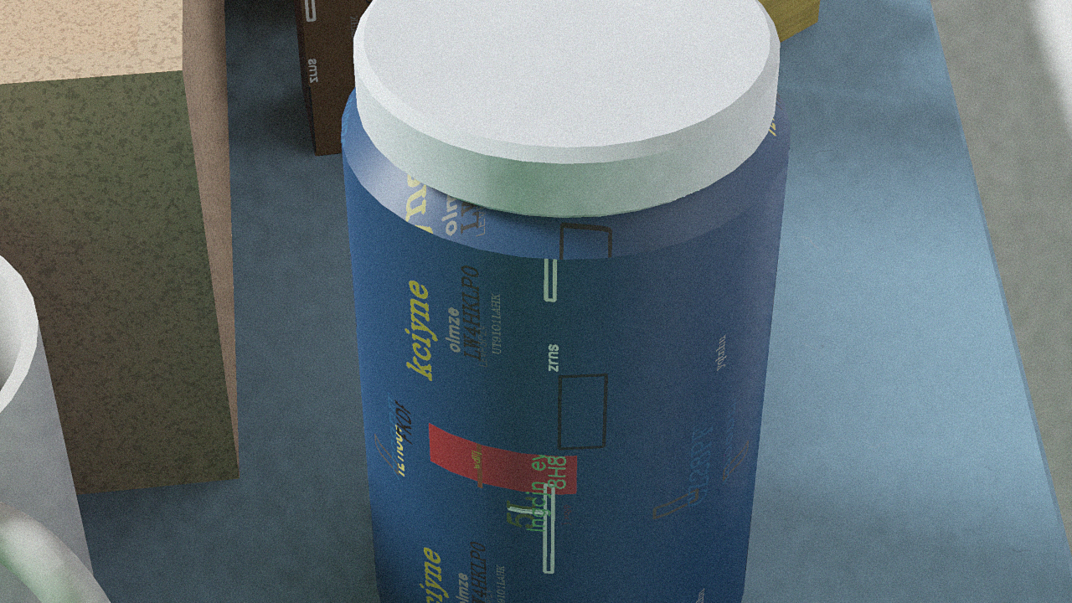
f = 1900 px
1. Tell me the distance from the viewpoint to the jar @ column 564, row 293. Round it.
34 centimeters
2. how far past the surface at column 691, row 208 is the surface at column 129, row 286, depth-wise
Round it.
9 centimeters
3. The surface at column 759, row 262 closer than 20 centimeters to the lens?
no
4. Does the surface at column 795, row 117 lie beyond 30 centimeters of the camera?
yes
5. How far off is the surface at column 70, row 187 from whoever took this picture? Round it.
41 centimeters
